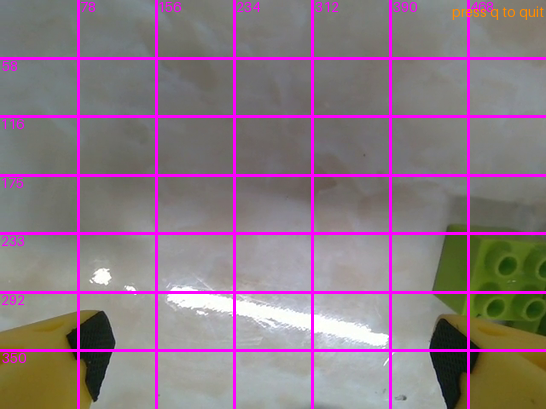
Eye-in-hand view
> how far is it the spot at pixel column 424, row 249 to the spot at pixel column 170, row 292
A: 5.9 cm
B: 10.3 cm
B
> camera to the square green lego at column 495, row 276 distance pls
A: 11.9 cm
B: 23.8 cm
A
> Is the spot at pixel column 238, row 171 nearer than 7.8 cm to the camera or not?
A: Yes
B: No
B
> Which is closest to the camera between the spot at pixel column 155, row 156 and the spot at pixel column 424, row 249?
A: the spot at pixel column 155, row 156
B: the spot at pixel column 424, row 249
A
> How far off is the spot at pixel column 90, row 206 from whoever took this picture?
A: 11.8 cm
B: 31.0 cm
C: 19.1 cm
A
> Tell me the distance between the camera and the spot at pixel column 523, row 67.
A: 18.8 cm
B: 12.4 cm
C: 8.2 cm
B
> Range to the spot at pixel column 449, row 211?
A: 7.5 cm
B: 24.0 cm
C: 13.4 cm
C
